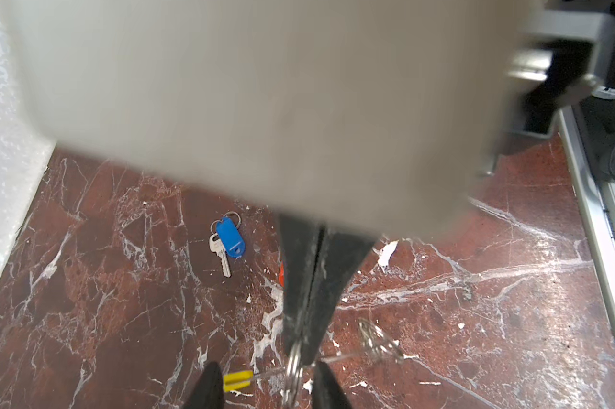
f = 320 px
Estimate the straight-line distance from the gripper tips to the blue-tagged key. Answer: ~0.282 metres
